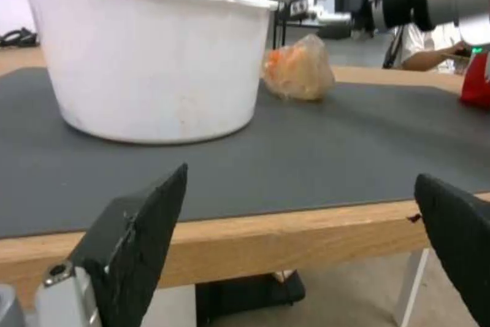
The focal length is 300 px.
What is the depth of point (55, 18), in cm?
22.1
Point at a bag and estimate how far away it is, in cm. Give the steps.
Location: (296, 70)
Edge pixels: (266, 86), (328, 61)
Span in pixels = sqrt((328 - 266)^2 + (86 - 61)^2) = 67 px
True span ≈ 9.4 cm
Depth = focal length * true span / span in pixels = 300 * 9.4 / 67 = 42.1 cm
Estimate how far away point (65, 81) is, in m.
0.245
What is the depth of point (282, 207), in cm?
20.4
